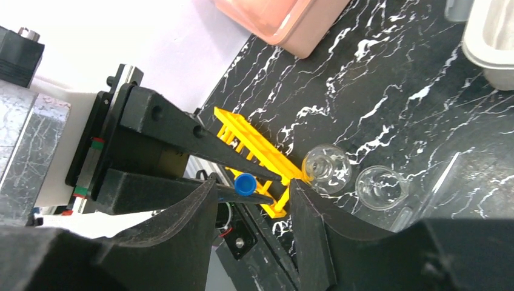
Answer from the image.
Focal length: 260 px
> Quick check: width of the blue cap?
1.3 centimeters
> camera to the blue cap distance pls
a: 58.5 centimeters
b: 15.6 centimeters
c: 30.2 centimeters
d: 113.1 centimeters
b
